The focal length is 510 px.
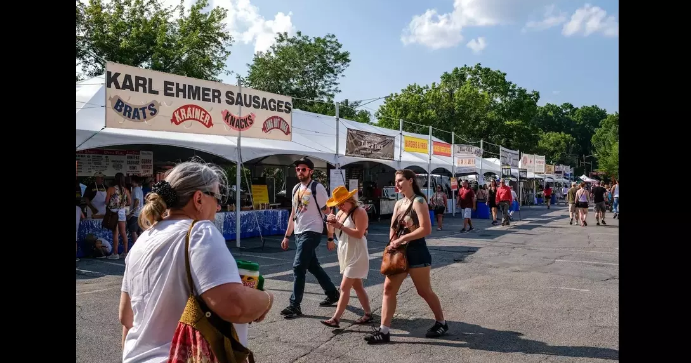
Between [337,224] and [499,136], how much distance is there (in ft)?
180

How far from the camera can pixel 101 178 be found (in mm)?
12319

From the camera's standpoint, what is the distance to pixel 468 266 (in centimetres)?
972

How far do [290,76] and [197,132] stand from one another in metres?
38.9

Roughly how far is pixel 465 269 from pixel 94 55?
25.8 m

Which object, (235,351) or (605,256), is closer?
(235,351)

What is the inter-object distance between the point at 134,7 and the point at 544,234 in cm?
2517

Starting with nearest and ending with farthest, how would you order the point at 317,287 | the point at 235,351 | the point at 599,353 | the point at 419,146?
the point at 235,351 → the point at 599,353 → the point at 317,287 → the point at 419,146

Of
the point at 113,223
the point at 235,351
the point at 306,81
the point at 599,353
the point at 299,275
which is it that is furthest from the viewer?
the point at 306,81

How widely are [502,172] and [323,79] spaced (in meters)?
26.4

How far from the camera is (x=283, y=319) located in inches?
232

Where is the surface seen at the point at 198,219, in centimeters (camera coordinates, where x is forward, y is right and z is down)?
(205, -59, 15)

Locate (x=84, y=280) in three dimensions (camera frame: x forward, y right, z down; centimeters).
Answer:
(819, -418, 158)

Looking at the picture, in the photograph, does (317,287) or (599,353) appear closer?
(599,353)

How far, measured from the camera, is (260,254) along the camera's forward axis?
37.0 ft

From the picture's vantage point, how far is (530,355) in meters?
4.64

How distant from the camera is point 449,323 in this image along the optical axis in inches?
227

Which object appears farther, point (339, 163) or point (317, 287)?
point (339, 163)

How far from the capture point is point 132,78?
10235mm

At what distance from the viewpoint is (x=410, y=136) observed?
20.8 m

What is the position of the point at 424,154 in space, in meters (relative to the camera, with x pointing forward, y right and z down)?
(23.25, 3.61, -1.23)

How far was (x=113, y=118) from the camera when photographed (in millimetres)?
9942

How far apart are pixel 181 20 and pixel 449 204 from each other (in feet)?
62.7
